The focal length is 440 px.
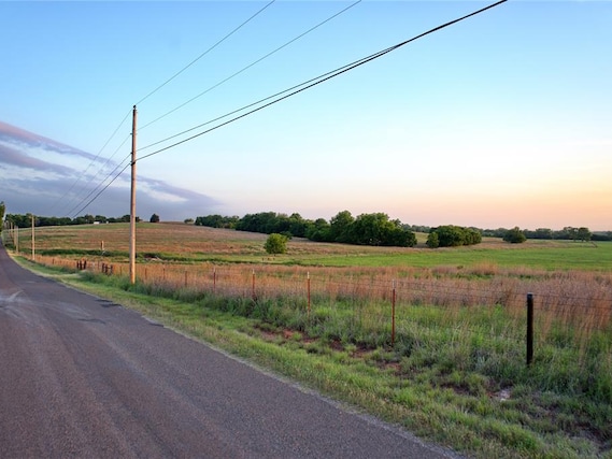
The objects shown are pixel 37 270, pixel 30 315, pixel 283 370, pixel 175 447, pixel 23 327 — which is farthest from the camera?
pixel 37 270

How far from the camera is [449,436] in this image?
4.74 metres

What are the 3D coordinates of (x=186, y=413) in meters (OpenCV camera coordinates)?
(-1.45, 2.24, 5.35)

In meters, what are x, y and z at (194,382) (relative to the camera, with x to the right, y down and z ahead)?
(-1.69, 2.32, 6.66)

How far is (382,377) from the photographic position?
6993mm

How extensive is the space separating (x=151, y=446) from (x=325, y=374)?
125 inches

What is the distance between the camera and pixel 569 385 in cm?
605

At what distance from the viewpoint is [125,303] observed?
53.6ft

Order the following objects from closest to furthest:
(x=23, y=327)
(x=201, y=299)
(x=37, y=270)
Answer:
1. (x=23, y=327)
2. (x=201, y=299)
3. (x=37, y=270)

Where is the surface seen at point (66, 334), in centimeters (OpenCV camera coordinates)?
(-563, 248, 1028)

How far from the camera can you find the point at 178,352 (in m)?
8.61

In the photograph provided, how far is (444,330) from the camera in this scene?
359 inches

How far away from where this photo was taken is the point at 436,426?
501 centimetres

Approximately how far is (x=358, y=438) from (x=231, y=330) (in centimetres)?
666

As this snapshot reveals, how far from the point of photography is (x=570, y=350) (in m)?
7.20

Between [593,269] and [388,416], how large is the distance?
42.3 meters

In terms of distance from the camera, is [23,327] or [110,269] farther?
[110,269]

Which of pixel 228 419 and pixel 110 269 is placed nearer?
pixel 228 419

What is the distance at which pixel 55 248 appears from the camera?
251 feet

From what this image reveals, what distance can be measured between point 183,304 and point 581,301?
12272 mm

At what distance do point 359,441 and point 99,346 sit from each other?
21.4 ft

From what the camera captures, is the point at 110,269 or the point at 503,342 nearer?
the point at 503,342

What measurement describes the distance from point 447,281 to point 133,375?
1965 cm
